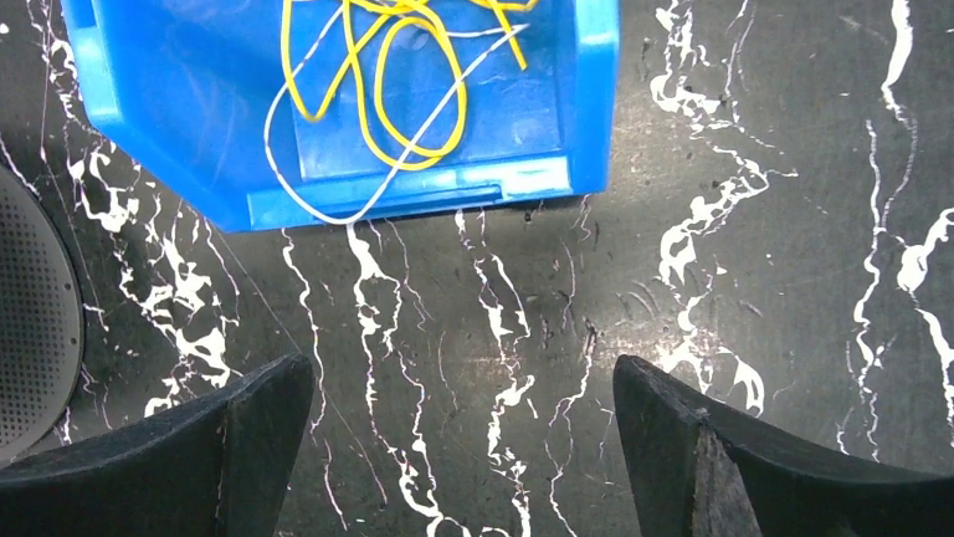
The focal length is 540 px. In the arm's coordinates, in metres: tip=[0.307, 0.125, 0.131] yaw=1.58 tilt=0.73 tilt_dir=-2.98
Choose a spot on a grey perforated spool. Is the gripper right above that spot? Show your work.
Grey perforated spool: at (20, 380)
Spot straight below the gripper: (501, 300)
Gap right in the picture ≈ -0.272 m
Gap up in the picture ≈ -0.049 m
Picture right, in the arm's axes = (cos(yaw), sin(yaw)) = (cos(1.58), sin(1.58)) = (-0.009, 1.000)
Picture up, in the arm's axes = (-sin(yaw), cos(yaw)) = (-1.000, -0.009)
Move = gap right · picture right + gap up · picture up = -0.272 · (-0.009, 1.000) + (-0.049) · (-1.000, -0.009) = (0.051, -0.272) m
Target = tip + move = (0.307, 0.125) + (0.051, -0.272) = (0.358, -0.147) m
Length of the move = √(0.051² + (-0.272)²) = 0.277 m
Lined up (within 0.02 m)? 0.277 ≥ 0.02, so no
